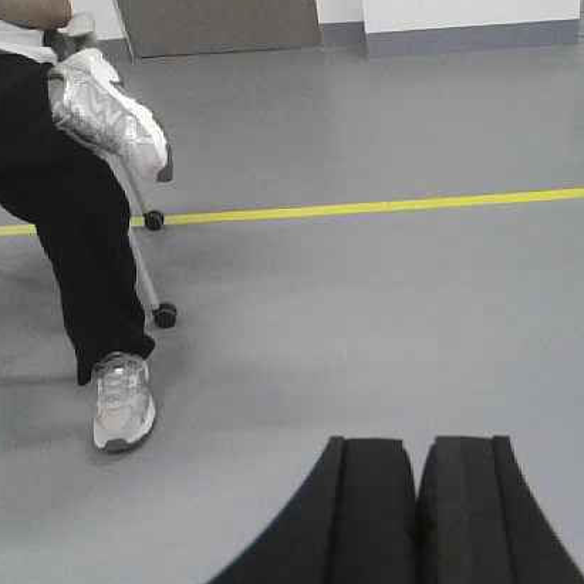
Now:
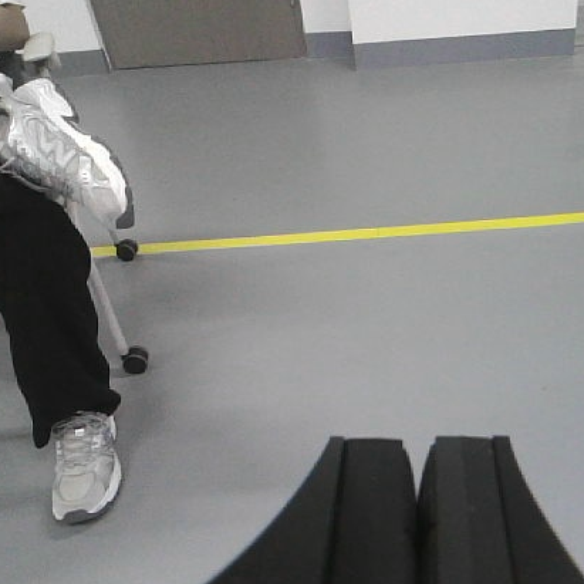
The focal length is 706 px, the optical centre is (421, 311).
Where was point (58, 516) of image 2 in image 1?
[100, 444]
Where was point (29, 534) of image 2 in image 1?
[73, 461]
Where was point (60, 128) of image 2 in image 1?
[108, 92]
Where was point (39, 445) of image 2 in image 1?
[82, 383]
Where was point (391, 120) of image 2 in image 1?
[401, 104]
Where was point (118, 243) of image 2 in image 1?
[146, 214]
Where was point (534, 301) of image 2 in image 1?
[534, 266]
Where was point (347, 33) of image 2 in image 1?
[359, 23]
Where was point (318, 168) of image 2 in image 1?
[332, 148]
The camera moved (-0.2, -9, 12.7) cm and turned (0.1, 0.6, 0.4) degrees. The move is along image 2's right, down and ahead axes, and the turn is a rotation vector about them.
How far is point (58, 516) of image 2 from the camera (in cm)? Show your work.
Match in image 1: (100, 444)
Lens distortion: small
With the camera's turn undone = (100, 444) rotated by (-0.1, -0.6, -0.4) degrees = (92, 448)
Shift in y = 448 - 516 = -68 px
Pixels from centre = 448 - 311 = 137 px
Depth = (focal length × move down - pixels from centre × move ahead) / shift = (706 × (-9) - 137 × 12.7) / (-68) = (-6354 - 1739.9) / (-68) = -8093.9 / (-68) = 119.0 cm
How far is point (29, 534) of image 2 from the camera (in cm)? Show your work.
Match in image 1: (73, 461)
Lens distortion: small
With the camera's turn undone = (73, 461) rotated by (-0.1, -0.6, -0.4) degrees = (65, 466)
Shift in y = 466 - 534 = -68 px
Pixels from centre = 466 - 311 = 155 px
Depth = (focal length × move down - pixels from centre × move ahead) / shift = (706 × (-9) - 155 × 12.7) / (-68) = (-6354 - 1968.5) / (-68) = -8322.5 / (-68) = 122.4 cm
